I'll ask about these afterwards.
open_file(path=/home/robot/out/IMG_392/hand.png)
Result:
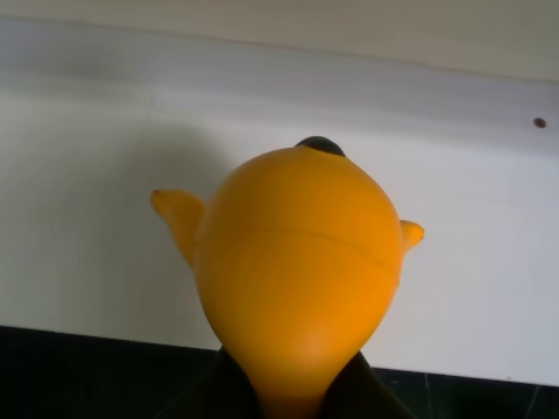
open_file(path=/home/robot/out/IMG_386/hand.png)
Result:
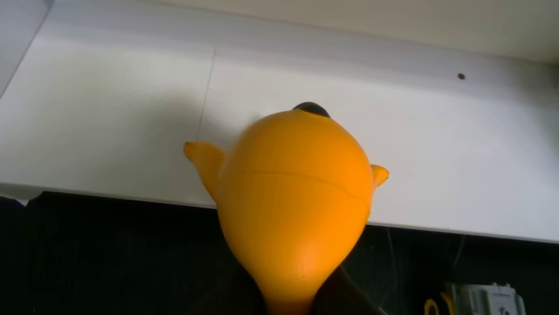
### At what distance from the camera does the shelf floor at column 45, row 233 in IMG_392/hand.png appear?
205 millimeters from the camera.

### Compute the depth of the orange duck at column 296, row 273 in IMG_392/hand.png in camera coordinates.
Close to 72 millimeters.

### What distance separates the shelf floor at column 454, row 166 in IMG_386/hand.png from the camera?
The shelf floor at column 454, row 166 in IMG_386/hand.png sits about 259 millimeters away.

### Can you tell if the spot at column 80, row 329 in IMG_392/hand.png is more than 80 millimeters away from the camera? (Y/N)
Y

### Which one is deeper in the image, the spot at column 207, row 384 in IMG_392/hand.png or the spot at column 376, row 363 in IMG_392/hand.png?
The farther one is the spot at column 376, row 363 in IMG_392/hand.png.

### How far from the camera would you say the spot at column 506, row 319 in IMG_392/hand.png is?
207 millimeters from the camera.

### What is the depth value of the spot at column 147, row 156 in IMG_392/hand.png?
The depth is 228 millimeters.

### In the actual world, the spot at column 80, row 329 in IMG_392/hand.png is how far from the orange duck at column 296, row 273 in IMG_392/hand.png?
roughly 162 millimeters

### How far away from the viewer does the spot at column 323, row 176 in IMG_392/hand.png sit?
83 millimeters or so.

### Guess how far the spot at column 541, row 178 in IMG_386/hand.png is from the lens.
267 millimeters from the camera.

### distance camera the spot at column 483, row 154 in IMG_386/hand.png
Somewhere near 269 millimeters.

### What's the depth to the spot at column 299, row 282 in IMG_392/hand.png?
I'd say 71 millimeters.

